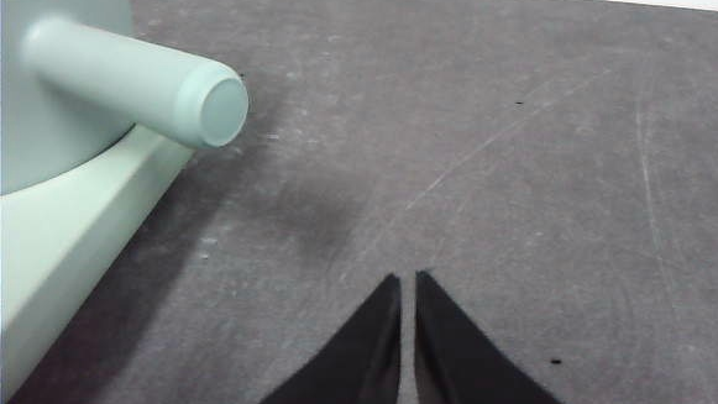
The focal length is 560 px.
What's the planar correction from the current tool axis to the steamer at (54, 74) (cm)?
Left 13.1 centimetres, then up 2.6 centimetres
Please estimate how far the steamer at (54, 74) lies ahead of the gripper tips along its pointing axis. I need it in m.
0.102 metres
